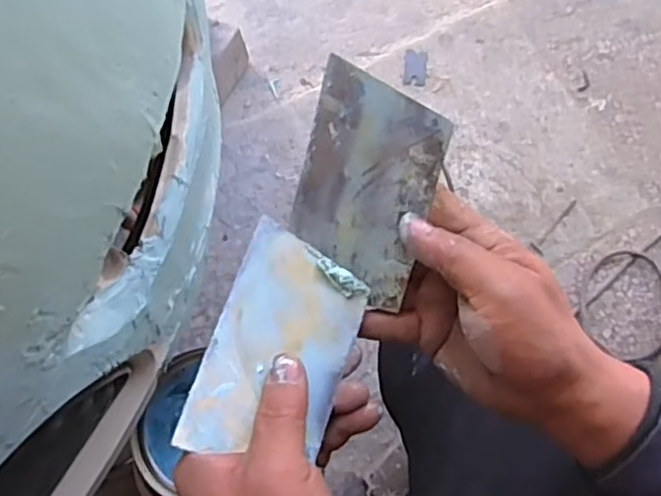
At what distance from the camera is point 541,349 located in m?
0.342

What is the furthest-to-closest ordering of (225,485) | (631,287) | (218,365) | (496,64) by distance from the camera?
(496,64) > (631,287) > (218,365) > (225,485)

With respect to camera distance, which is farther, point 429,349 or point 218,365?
point 429,349

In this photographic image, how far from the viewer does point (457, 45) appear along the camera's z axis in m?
0.983

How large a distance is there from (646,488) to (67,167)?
357mm

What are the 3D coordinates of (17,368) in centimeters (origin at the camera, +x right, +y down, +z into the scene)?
(-17.1, 6.6, 37.8)

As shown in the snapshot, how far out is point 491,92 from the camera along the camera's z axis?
0.963m

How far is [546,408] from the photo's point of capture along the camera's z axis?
369 millimetres

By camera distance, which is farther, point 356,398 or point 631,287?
point 631,287

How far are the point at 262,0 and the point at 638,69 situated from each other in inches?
22.37

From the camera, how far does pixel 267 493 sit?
310 mm

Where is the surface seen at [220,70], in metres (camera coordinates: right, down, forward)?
(-0.151, -0.246, 0.943)

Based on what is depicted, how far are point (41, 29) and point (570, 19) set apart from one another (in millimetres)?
877

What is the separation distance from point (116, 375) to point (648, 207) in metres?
0.744

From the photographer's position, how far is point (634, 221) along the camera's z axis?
2.979 feet

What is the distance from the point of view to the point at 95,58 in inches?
14.45

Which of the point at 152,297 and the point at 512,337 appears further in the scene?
the point at 152,297

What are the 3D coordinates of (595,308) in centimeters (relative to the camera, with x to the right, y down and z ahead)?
(35.3, 8.1, 87.9)

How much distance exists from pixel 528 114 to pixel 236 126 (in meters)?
0.417

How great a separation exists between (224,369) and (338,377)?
0.063 m

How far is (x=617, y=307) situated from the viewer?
0.880 metres

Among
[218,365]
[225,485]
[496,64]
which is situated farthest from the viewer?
[496,64]

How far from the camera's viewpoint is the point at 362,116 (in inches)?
14.41
